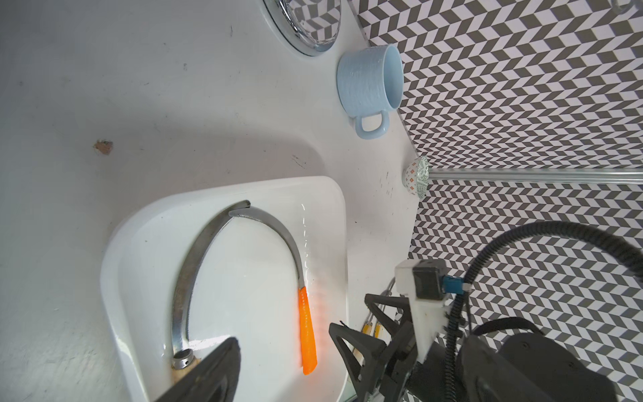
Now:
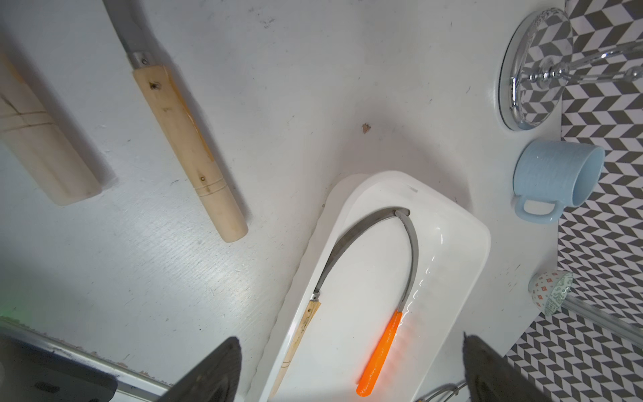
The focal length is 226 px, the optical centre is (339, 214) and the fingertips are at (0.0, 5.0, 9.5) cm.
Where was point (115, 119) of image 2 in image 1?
out of view
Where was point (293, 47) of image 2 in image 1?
out of view
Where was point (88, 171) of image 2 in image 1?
out of view
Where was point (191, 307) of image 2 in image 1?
out of view
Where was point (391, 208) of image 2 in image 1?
[221, 212]
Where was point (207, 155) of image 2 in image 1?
out of view
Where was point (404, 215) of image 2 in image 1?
[244, 209]
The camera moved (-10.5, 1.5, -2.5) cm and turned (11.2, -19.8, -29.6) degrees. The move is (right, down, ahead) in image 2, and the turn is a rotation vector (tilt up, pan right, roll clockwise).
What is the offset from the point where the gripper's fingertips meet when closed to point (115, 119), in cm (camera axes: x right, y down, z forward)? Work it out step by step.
In image 1: out of view, so can't triangulate
Depth by eye ≈ 16.5 cm
Right of the camera ≈ -16.4 cm
Down from the camera ≈ -6.5 cm
Offset = (right, down, depth) − fingertips = (-16.4, -6.5, 16.5) − (0.0, 5.0, 9.5) = (-16.4, -11.5, 7.0) cm
Between the fingers? no
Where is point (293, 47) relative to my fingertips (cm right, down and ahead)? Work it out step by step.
In image 1: out of view, so can't triangulate
Depth by eye ≈ 20.4 cm
Right of the camera ≈ -4.2 cm
Down from the camera ≈ -14.2 cm
Offset = (right, down, depth) − fingertips = (-4.2, -14.2, 20.4) − (0.0, 5.0, 9.5) = (-4.2, -19.2, 10.9) cm
Between the fingers? no
